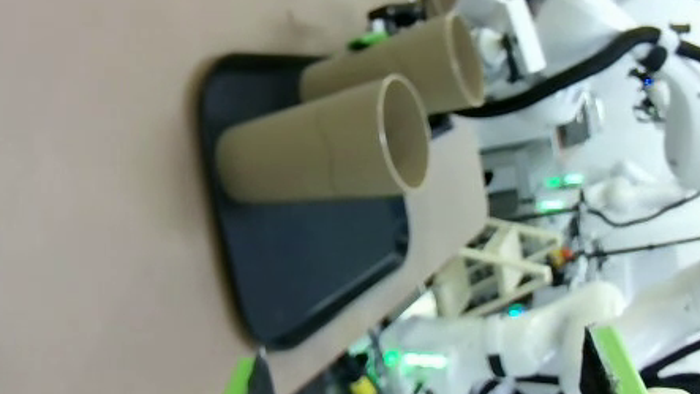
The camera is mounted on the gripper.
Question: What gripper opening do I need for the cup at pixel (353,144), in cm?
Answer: Around 7.3 cm.

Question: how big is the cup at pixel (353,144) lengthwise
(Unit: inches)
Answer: Around 6.7 in.

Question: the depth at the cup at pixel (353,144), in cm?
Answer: Around 38.9 cm.

